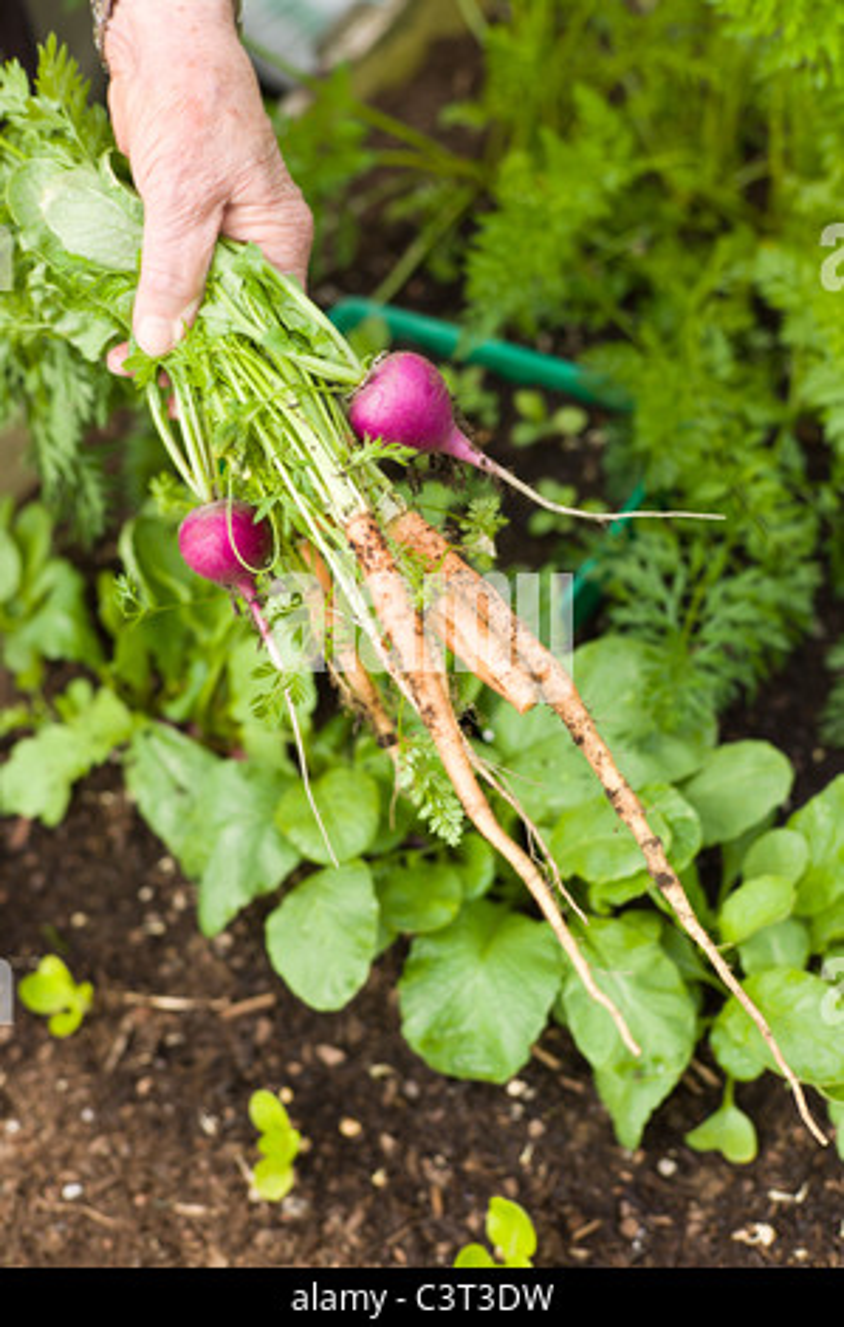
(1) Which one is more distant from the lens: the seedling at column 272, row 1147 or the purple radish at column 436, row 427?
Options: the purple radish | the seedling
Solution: the seedling
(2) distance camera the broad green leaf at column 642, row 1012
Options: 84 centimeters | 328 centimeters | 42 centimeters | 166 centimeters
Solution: 84 centimeters
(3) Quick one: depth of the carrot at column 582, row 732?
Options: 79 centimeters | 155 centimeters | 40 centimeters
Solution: 79 centimeters
